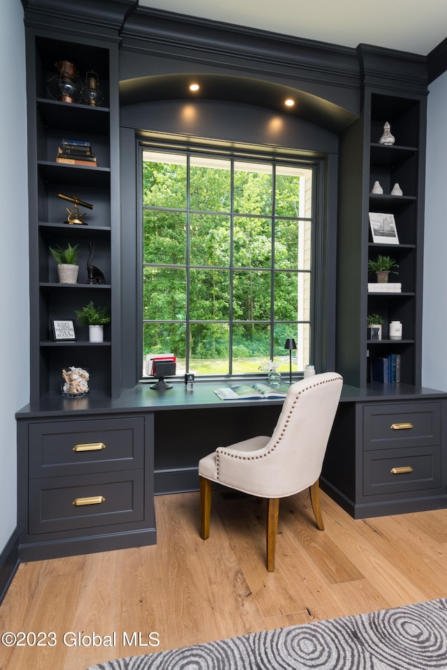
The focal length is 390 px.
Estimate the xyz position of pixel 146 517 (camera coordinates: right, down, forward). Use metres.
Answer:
(-0.43, 1.02, 2.15)

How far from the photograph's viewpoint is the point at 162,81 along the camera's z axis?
243 cm

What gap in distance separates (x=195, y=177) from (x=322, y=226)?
106 centimetres

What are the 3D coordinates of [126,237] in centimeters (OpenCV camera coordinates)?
(-67, -67, 267)

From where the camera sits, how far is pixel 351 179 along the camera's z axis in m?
2.81

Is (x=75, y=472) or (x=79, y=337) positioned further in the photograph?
(x=79, y=337)

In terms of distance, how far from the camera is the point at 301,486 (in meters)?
2.03

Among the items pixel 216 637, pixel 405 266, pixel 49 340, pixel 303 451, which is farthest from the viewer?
pixel 405 266

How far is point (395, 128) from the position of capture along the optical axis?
3.03 m

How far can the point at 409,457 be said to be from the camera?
255cm

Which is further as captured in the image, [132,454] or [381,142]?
[381,142]

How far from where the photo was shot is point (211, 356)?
2965 mm

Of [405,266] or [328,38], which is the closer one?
[328,38]

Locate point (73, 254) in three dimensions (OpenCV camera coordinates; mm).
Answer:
(-905, -487, 2334)

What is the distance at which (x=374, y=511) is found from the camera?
249cm

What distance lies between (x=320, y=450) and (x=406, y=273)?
64.7 inches

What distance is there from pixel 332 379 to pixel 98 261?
5.54ft

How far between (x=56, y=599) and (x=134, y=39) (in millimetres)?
3011

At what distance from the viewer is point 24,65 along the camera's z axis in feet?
6.87

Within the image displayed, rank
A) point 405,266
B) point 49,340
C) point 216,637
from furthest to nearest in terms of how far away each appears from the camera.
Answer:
point 405,266 > point 49,340 > point 216,637

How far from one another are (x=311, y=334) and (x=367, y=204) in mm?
1050

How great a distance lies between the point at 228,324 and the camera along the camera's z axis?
2984mm

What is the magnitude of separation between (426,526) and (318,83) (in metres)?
2.96
